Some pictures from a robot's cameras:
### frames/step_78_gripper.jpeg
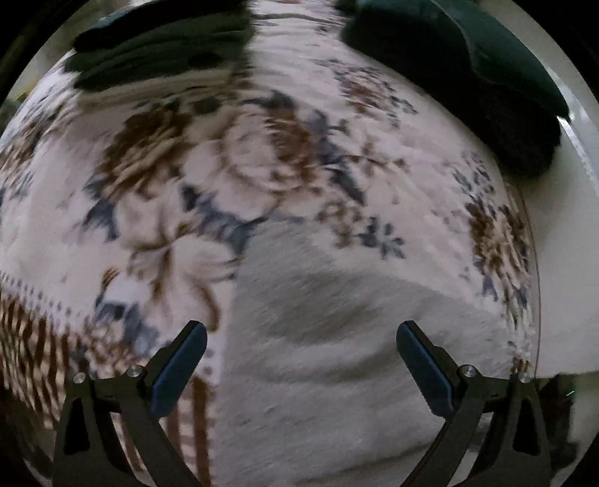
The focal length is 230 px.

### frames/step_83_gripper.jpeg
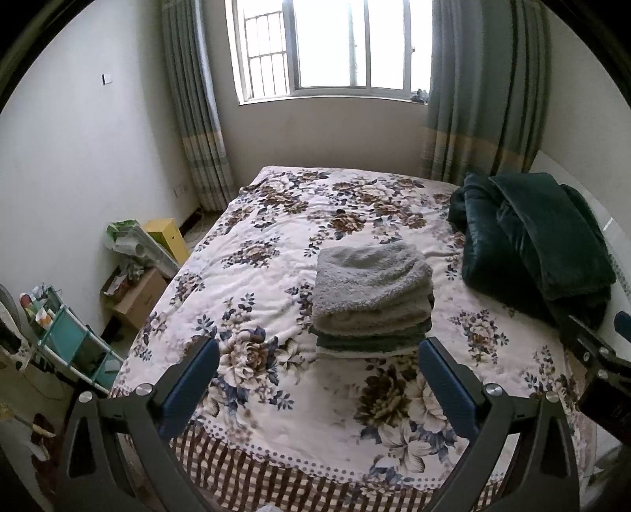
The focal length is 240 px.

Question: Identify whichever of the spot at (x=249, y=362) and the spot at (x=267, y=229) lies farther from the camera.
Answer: The spot at (x=267, y=229)

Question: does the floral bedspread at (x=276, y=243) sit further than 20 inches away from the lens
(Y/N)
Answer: Y

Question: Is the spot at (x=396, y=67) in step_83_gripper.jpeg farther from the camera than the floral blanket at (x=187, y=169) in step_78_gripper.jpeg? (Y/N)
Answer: Y

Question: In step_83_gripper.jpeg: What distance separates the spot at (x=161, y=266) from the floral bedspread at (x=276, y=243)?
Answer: About 39.6 inches

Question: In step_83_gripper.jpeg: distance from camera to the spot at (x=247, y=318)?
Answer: About 30.6 inches

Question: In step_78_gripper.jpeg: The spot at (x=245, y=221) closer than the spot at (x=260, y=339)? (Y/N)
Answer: N

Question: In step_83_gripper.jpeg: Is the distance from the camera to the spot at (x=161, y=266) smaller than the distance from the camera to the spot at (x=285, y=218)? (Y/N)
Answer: N

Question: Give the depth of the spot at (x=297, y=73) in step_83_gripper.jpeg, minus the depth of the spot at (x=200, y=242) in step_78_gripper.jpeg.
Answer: 46.6 inches

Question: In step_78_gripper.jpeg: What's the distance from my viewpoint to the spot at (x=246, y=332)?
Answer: About 8.2 inches

